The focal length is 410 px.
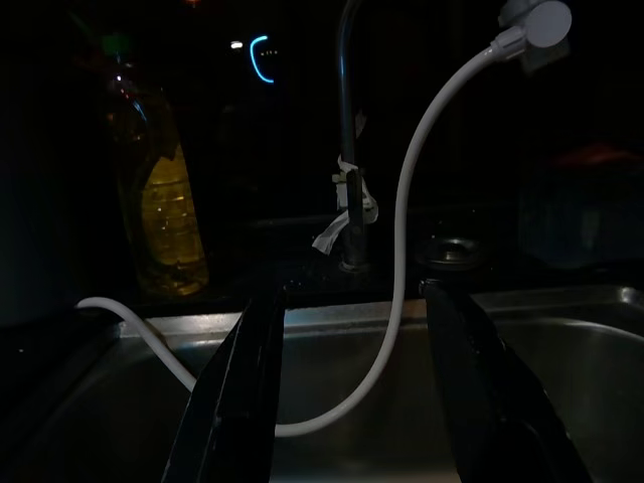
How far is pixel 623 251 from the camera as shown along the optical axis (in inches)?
16.09

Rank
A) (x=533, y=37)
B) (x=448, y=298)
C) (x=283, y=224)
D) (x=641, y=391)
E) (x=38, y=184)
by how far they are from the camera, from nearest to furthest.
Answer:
(x=448, y=298)
(x=533, y=37)
(x=641, y=391)
(x=38, y=184)
(x=283, y=224)

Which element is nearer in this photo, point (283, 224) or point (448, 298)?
point (448, 298)

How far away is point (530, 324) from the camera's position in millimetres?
387

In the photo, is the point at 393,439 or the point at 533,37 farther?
the point at 393,439

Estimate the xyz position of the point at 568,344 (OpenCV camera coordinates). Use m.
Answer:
(0.231, 0.104, 0.379)

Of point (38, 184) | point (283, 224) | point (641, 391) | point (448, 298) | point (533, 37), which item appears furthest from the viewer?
point (283, 224)

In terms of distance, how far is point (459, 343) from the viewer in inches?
3.27

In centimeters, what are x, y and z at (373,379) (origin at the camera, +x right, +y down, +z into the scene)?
(4.9, 13.8, 38.5)

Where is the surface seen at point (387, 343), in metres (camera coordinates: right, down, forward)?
(0.063, 0.104, 0.386)

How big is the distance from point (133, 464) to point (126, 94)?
34.6cm

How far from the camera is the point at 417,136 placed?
13.14 inches

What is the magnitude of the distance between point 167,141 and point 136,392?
0.240 m

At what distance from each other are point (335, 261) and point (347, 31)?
9.34 inches

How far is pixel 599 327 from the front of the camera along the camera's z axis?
369 mm

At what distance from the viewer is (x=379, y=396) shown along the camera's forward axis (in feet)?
1.317

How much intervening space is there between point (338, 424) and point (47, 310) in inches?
12.10

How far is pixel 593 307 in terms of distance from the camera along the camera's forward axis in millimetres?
391

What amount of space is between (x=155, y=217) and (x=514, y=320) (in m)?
0.374

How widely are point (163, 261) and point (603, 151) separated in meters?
0.465

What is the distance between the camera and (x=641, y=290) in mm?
381

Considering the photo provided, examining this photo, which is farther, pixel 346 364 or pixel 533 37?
pixel 346 364

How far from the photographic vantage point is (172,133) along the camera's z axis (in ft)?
1.306
